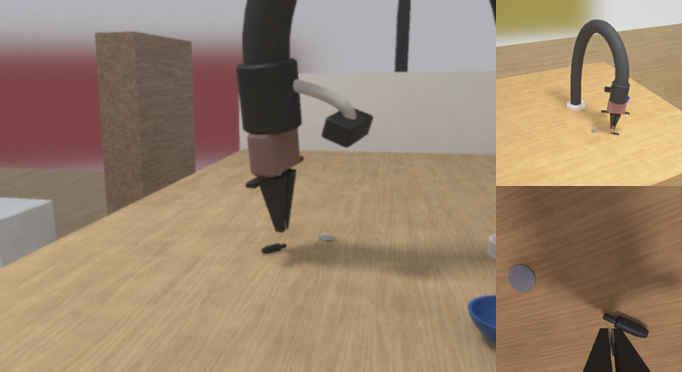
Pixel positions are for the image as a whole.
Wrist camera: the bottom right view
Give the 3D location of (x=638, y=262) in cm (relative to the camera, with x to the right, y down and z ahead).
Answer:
(3.5, -1.2, 14.8)

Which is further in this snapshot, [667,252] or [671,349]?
[671,349]

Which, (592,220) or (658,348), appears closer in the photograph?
(592,220)

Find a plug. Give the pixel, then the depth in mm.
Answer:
[627,325], 157 mm

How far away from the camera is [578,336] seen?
0.179 metres

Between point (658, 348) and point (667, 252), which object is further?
point (658, 348)

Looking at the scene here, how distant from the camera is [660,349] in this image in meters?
0.169

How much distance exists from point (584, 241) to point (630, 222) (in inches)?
1.35

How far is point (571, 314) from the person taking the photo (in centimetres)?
17.3

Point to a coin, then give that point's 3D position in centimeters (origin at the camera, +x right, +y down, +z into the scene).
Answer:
(522, 278), at (-5.3, 0.0, 16.7)

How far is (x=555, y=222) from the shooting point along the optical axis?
149 millimetres

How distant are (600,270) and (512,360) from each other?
0.127m

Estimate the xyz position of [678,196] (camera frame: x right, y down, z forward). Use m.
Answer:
(0.056, -0.051, 0.130)

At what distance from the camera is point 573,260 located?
15.7cm

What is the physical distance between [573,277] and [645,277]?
0.178 feet

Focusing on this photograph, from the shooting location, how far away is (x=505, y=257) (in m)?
0.166

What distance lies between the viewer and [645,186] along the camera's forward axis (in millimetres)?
131

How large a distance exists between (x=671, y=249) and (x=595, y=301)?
0.221ft

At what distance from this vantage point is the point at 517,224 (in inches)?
6.10
